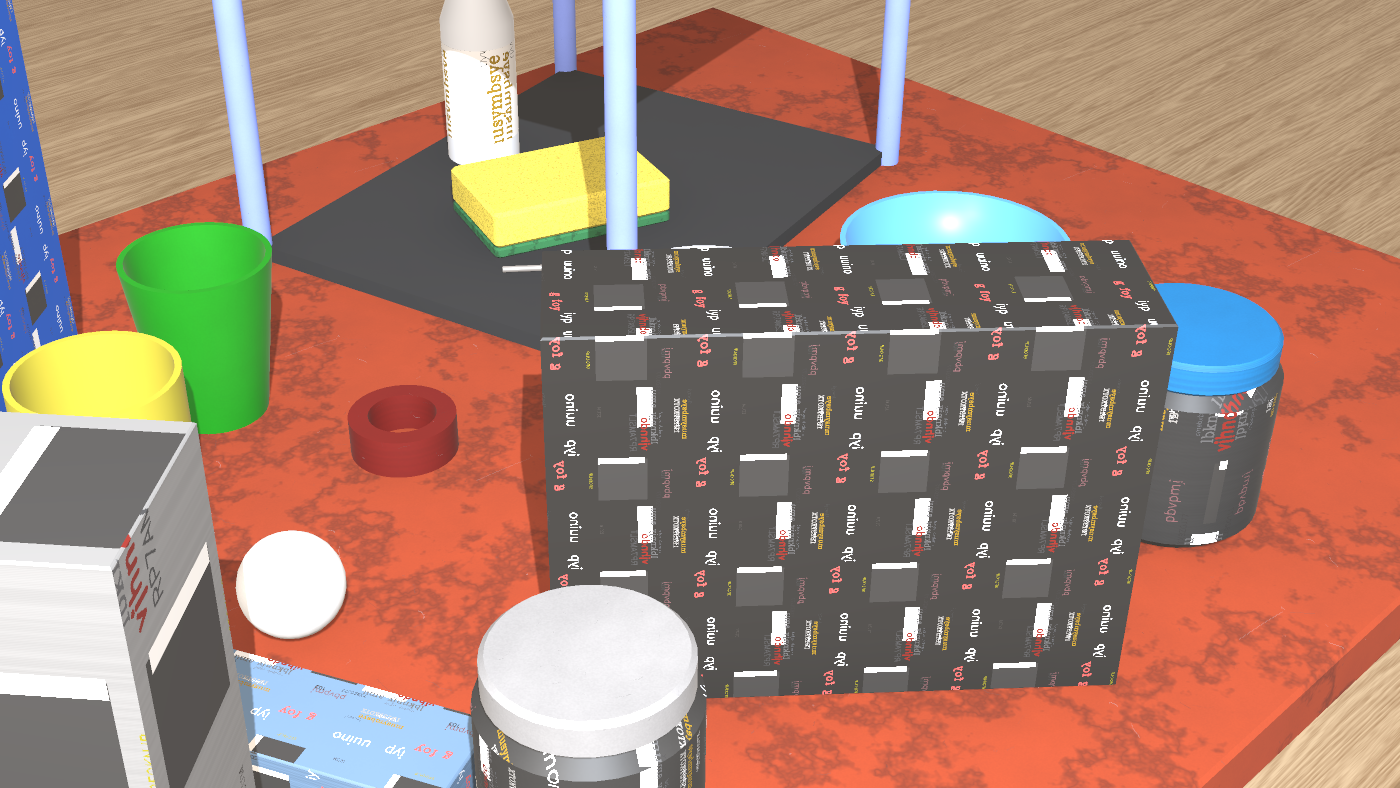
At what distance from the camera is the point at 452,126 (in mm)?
1099

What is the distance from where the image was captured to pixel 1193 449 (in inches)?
30.40

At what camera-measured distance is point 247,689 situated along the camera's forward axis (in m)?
0.666

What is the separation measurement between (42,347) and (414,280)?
238 mm

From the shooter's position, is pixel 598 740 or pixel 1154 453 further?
pixel 1154 453

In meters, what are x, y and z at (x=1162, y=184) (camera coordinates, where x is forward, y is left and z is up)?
(1.118, -0.282, 0.128)

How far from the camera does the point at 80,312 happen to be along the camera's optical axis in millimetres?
970

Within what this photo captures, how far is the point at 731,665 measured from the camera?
28.00 inches

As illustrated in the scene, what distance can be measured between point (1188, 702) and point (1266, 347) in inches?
6.13

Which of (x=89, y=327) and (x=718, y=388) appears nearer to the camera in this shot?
(x=718, y=388)

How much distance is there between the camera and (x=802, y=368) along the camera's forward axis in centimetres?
64.0

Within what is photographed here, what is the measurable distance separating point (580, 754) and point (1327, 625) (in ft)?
1.195

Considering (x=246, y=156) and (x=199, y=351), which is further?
(x=246, y=156)

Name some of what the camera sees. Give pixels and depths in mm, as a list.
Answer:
- sponge (548,197): 1011 mm

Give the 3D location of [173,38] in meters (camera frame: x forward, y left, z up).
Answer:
(3.531, 1.016, 0.686)

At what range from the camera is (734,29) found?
132.7 cm

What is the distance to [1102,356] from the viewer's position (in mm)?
645

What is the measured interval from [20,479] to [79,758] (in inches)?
3.07
